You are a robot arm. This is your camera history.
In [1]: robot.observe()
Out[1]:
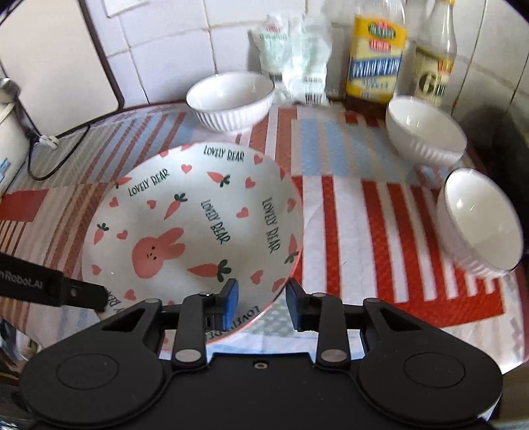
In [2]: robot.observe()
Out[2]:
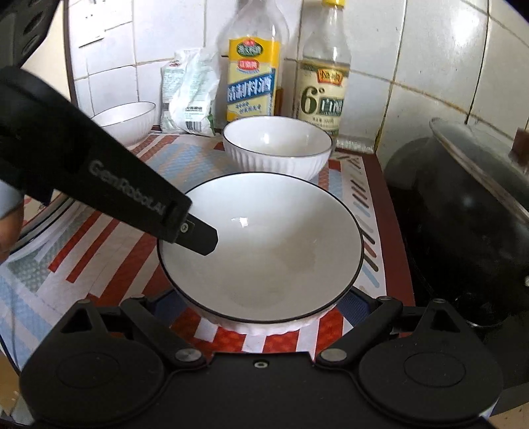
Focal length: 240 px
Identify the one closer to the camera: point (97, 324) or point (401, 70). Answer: Point (97, 324).
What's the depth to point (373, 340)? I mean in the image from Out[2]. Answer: 63 millimetres.
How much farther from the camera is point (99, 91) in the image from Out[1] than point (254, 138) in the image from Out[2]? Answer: 60 millimetres.
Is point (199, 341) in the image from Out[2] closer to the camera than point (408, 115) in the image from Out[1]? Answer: Yes.
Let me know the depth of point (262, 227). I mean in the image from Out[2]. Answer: 167 millimetres.
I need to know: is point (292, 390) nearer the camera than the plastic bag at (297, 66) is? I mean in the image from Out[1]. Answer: Yes.
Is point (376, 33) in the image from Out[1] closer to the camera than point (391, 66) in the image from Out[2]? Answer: Yes.
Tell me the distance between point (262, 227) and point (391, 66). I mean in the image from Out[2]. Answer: 325 millimetres.
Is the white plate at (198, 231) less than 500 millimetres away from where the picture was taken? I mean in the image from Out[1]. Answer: Yes.
